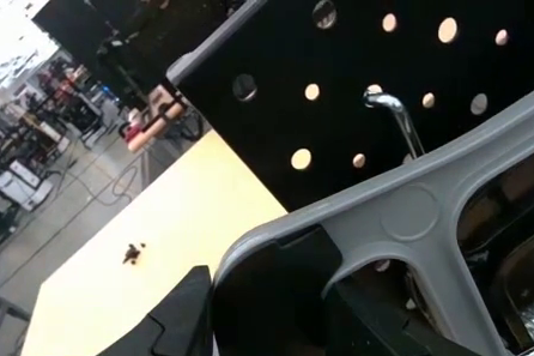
Looking at the wrist feed, should the fingers be moved up or down to point at the silver hook at (389, 102)? Answer: Up.
The silver hook at (389, 102) — how far ahead of the fingertips along the approach axis? Answer: 0.9 centimeters.
For the silver hook at (389, 102), what's the left/right correction for the gripper? Answer: Right by 2.9 centimeters.
